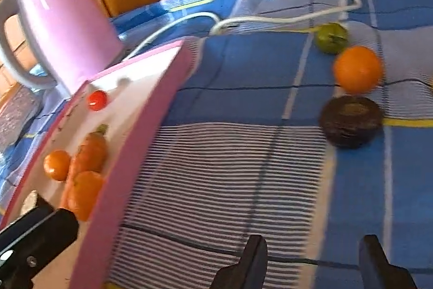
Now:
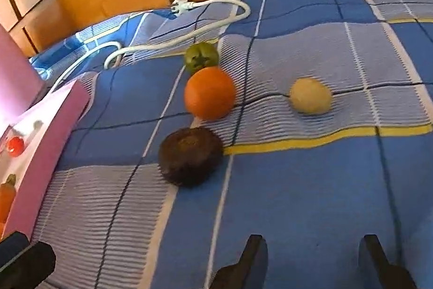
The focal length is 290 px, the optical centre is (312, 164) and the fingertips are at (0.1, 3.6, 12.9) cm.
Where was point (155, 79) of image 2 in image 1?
[277, 51]
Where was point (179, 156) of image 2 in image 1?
[348, 120]
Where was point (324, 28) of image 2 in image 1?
out of view
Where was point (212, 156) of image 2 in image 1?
[377, 124]
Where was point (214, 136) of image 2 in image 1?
[377, 107]
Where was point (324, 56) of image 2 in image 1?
out of view
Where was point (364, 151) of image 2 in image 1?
out of view
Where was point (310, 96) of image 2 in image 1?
out of view
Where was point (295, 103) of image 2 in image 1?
out of view
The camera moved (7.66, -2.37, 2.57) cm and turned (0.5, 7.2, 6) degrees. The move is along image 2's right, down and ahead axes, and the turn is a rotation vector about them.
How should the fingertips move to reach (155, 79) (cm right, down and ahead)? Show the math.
In image 1: (277, 51)
Lens distortion: too large to triangulate
Depth by eye ≈ 25.7 cm
Right of the camera ≈ -16.1 cm
Down from the camera ≈ -8.7 cm
Offset = (right, down, depth) - fingertips = (-16.1, -8.7, 25.7) - (0.1, 3.6, 12.9) = (-16.2, -12.3, 12.8) cm
Between the fingers? no
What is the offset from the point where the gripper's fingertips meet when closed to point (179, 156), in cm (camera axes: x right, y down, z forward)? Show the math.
In image 1: (348, 120)
Lens distortion: too large to triangulate
Depth by eye ≈ 15.9 cm
Right of the camera ≈ -7.8 cm
Down from the camera ≈ -0.5 cm
Offset = (right, down, depth) - fingertips = (-7.8, -0.5, 15.9) - (0.1, 3.6, 12.9) = (-7.9, -4.1, 3.0) cm
Between the fingers? no
